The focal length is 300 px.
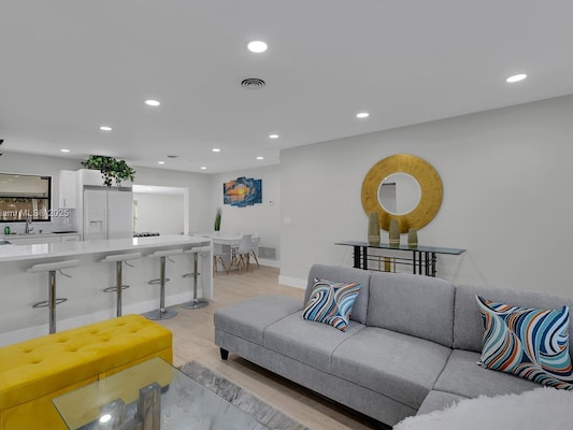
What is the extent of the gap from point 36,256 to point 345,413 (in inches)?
116

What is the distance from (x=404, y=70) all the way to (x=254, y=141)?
2692 millimetres

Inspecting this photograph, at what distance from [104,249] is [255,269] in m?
3.99

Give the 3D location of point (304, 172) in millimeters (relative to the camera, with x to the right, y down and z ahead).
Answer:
(302, -723, 5181)

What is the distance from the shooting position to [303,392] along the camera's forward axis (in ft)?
7.39

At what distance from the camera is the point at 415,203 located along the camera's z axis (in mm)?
4075

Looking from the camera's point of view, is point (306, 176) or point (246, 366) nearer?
point (246, 366)

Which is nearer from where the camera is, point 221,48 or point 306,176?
point 221,48

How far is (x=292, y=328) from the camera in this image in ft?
7.62

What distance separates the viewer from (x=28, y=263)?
2.99 metres

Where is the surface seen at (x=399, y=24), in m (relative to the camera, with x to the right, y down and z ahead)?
(0.67, -1.14, 1.84)

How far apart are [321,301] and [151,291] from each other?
2.64m

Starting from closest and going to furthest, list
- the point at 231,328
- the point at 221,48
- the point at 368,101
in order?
the point at 221,48 → the point at 231,328 → the point at 368,101

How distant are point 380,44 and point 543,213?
2.62 meters

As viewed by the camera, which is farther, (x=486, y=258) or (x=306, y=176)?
(x=306, y=176)

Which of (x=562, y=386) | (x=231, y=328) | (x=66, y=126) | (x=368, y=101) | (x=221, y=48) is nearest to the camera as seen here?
(x=562, y=386)

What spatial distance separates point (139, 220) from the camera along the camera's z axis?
366 inches

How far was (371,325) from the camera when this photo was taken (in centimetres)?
241

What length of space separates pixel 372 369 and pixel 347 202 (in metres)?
3.12

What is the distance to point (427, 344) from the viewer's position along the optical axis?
82.1 inches

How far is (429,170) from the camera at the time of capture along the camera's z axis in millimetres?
3938

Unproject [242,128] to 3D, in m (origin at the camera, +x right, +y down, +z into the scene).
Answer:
(-0.59, -1.15, 4.02)

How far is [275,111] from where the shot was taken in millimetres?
3356
